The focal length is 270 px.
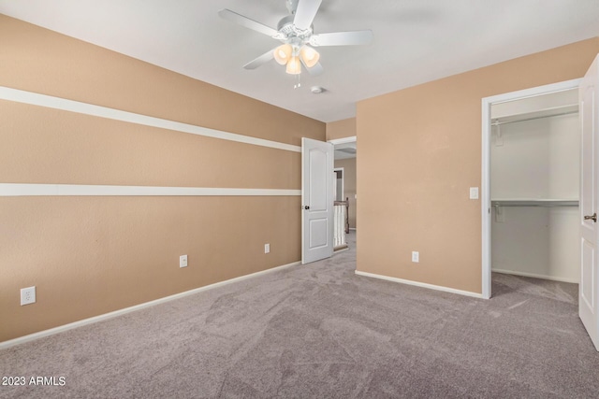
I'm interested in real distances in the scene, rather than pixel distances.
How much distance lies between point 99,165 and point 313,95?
256 centimetres

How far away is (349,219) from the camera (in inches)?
351

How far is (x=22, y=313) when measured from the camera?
2.08 m

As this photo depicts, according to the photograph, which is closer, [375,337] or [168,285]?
[375,337]

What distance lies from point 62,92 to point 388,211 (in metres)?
3.59

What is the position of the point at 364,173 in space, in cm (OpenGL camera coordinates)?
(92, 37, -380)

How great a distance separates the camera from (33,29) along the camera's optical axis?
2.12 m

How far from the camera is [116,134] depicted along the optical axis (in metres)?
2.54

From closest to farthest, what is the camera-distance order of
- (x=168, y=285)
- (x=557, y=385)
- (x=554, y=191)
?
(x=557, y=385)
(x=168, y=285)
(x=554, y=191)

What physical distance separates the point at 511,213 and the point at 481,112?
178 cm

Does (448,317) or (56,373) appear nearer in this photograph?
(56,373)

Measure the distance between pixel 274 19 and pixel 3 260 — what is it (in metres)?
2.72

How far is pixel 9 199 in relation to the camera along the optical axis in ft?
6.65

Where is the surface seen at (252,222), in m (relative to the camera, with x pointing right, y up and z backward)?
(-0.65, -0.32, -3.73)

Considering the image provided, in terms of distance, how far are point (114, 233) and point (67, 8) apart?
1.79 metres

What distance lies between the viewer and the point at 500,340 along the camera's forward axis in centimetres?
203

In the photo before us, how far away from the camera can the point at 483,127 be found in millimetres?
2869

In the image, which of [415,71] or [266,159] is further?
[266,159]

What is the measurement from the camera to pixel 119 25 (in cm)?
215

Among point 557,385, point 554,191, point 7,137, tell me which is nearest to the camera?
point 557,385

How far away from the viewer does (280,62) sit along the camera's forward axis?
2018mm

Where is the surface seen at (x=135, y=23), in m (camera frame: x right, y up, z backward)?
(-1.30, 1.39, -2.13)

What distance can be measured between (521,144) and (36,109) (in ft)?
17.6
